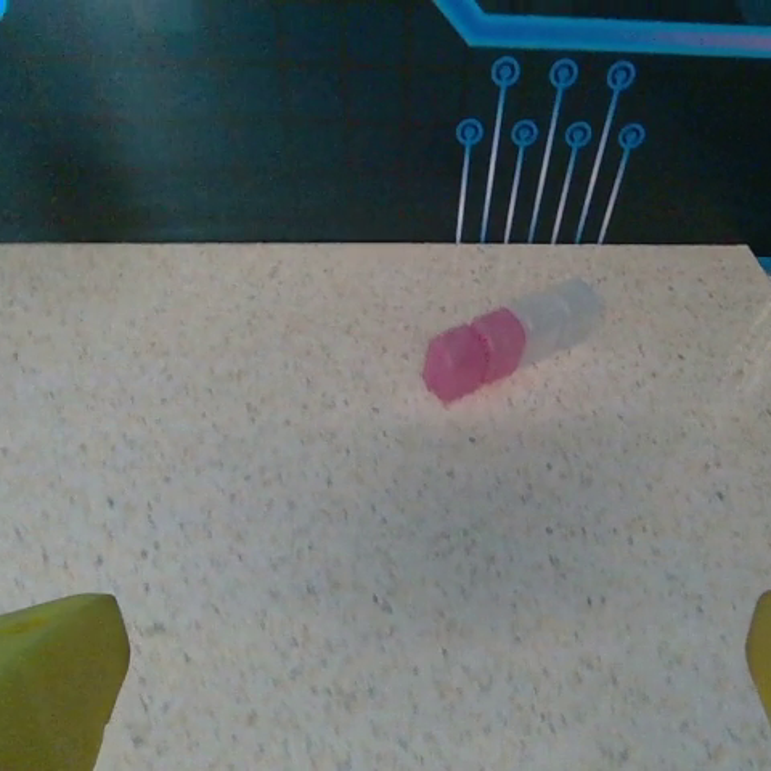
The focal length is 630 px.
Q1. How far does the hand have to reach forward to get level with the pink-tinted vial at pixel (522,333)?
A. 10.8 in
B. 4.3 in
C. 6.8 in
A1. A.

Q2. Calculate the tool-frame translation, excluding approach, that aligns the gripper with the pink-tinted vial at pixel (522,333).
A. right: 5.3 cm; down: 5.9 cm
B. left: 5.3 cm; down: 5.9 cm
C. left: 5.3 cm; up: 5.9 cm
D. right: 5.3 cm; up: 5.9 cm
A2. A.

